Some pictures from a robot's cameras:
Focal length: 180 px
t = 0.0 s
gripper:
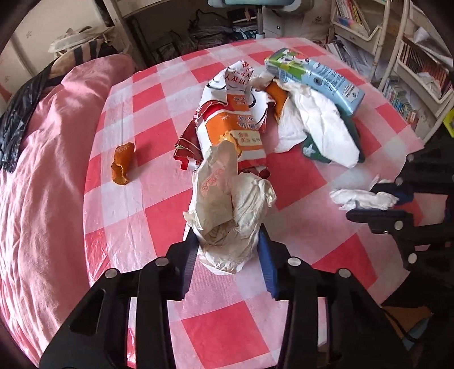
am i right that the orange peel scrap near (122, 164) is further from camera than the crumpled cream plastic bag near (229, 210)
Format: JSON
{"value": true}
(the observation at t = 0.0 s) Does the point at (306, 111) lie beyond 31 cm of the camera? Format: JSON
{"value": false}
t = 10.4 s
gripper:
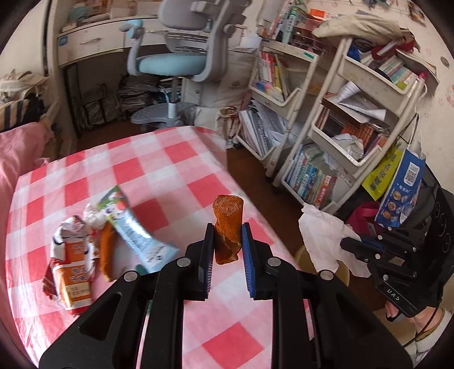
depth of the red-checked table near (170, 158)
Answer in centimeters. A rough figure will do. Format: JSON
{"value_cm": 32}
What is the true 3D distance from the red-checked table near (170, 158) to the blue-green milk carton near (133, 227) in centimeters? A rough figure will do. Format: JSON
{"value_cm": 18}
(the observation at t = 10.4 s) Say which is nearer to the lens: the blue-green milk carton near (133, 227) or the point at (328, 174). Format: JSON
{"value": "blue-green milk carton near (133, 227)"}
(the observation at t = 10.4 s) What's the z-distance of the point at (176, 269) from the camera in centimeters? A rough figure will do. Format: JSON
{"value_cm": 7}
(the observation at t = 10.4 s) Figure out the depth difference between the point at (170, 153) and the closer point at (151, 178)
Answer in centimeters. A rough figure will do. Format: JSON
{"value_cm": 5}
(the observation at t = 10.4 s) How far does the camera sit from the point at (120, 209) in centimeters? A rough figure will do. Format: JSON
{"value_cm": 17}
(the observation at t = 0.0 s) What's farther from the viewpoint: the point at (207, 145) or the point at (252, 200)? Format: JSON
{"value": "point at (207, 145)"}
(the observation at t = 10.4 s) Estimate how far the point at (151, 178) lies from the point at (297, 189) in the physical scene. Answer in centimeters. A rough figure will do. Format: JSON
{"value_cm": 69}
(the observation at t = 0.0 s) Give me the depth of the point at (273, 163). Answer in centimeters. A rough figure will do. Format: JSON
{"value_cm": 16}
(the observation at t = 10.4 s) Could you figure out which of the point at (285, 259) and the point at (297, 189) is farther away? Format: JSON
{"value": "point at (297, 189)"}
